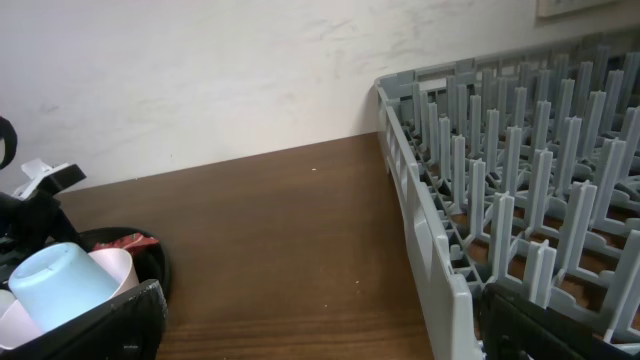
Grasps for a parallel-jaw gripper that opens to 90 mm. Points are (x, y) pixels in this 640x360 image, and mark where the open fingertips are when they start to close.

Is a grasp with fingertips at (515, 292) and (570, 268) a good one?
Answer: Yes

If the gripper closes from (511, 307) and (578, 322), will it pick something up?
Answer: No

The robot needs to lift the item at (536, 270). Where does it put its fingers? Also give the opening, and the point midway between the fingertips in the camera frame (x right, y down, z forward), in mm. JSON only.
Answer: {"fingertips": [[509, 272], [570, 285]], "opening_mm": 33, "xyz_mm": [145, 65, 210]}

